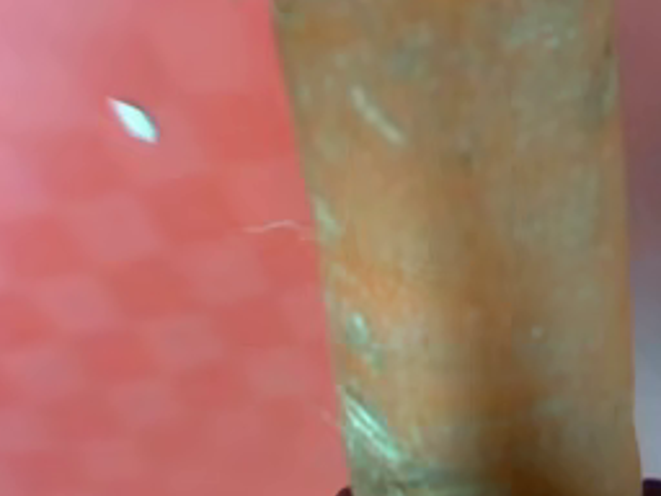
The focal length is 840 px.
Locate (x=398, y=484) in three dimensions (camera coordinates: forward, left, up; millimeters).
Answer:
(75, -6, -21)

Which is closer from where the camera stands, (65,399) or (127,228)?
(127,228)

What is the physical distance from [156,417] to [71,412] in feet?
0.048

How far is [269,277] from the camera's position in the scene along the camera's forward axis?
0.145 m

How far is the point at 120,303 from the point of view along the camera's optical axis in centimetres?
14.9

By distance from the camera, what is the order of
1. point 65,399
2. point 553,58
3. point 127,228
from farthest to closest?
point 65,399 > point 127,228 > point 553,58

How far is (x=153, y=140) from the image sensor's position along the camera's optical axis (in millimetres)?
129

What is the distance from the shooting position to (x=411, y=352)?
71 mm

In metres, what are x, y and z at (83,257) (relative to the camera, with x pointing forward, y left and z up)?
(0.143, 0.038, -0.001)

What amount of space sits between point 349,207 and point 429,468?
0.024 m

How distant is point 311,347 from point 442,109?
95mm

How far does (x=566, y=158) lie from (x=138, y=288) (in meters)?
0.096

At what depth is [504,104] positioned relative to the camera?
0.063 meters

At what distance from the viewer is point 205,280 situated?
0.145 m

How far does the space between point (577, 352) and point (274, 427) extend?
0.106 metres

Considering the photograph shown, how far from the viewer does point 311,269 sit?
143mm

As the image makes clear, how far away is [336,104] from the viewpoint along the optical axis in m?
0.068

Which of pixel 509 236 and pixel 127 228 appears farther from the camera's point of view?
pixel 127 228

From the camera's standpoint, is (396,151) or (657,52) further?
(657,52)

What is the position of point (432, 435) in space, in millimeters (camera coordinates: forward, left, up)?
(72, -9, -16)

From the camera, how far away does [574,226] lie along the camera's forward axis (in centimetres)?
6.7

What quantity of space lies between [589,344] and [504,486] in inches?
0.56

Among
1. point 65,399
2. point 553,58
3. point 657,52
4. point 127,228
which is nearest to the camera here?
point 553,58
